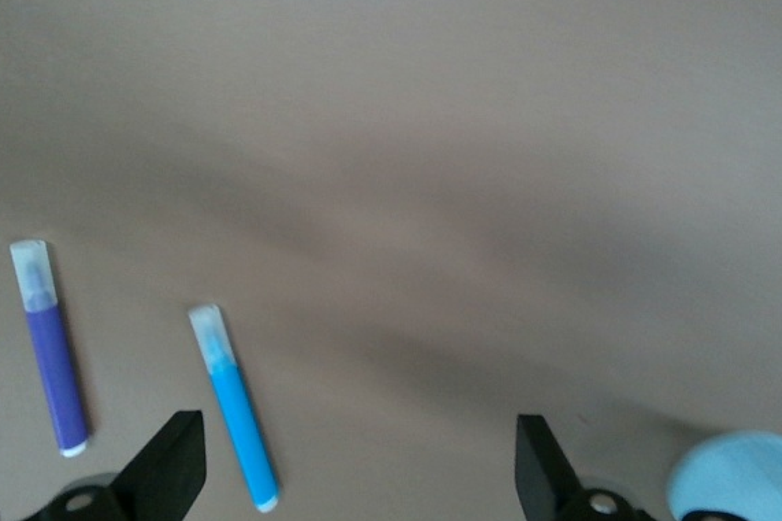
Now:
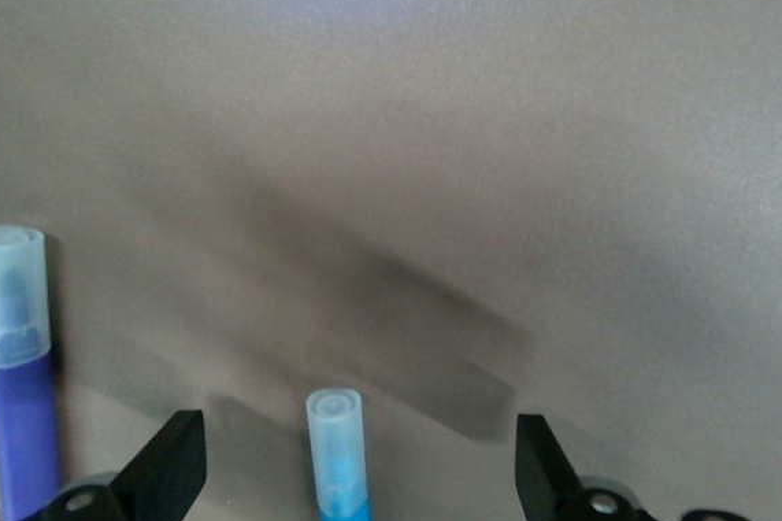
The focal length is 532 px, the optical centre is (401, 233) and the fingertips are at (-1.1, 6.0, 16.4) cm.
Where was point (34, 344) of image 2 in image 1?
[48, 299]
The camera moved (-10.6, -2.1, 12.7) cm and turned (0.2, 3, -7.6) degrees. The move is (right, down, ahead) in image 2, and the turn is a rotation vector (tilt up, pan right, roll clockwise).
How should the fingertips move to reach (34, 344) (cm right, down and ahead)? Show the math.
In image 1: (48, 299)
Lens distortion: small
Without the rotation = (48, 299) rotated by (-0.2, -3, 7.6) degrees = (0, 252)
Parallax in y = 252 - 344 = -92 px
Pixels from centre = 252 - 233 = 19 px
Depth = (focal length * move down - pixels from centre * move ahead) / parallax = (532 * (-2.1) - 19 * 12.7) / (-92) = (-1117.2 - 241.3) / (-92) = -1358.5 / (-92) = 14.8 cm
Right of the camera = (x - centre x) * depth / focal length = (34 - 401) * 14.8 / 532 = -10.2 cm
Down from the camera = (y - centre y) * depth / focal length = (344 - 233) * 14.8 / 532 = 3.1 cm
From the fingertips = (right, down, depth) - fingertips = (-10.2, 3.1, 14.8) - (-1.1, 6.0, 16.4) = (-9.1, -2.9, -1.6) cm
Between the fingers? no
